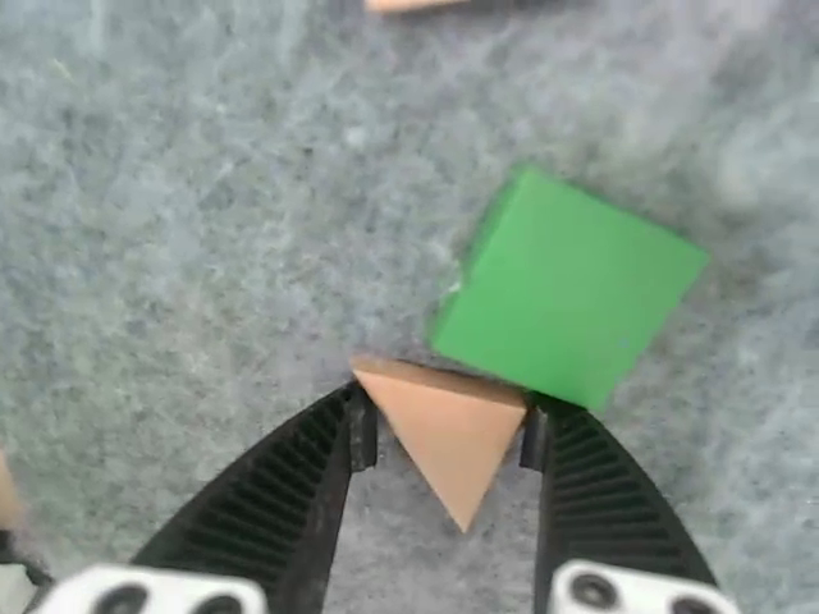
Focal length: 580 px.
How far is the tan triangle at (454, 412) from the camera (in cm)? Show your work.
Actual size ≈ 2.3 cm
Edge pixels: (403, 448), (498, 383)
Size in the image = √((498 - 403)² + (448 - 383)²) = 115 px
Distance from the camera = focal length × actual size / size in the image = 580 × 2.3 / 115 = 11.6 cm
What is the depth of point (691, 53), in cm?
8.8
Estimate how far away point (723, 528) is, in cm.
13.3
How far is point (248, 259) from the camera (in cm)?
10.5
